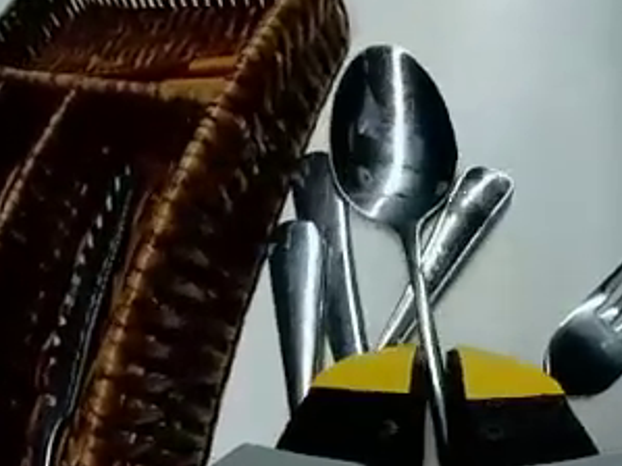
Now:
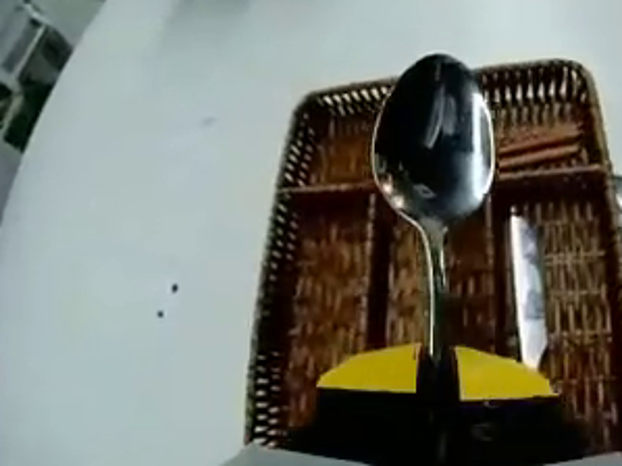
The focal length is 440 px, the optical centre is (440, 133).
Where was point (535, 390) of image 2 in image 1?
on the gripper
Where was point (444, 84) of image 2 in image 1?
moved
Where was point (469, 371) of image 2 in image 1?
on the gripper
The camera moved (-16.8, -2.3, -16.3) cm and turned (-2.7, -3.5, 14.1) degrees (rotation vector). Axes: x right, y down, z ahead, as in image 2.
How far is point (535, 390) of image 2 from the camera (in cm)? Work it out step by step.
In image 1: it moves with the camera, so can't triangulate
Estimated depth ≈ 7.9 cm
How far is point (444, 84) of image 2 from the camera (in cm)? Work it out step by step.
In image 1: it moved, so can't triangulate
Estimated depth ≈ 14.1 cm
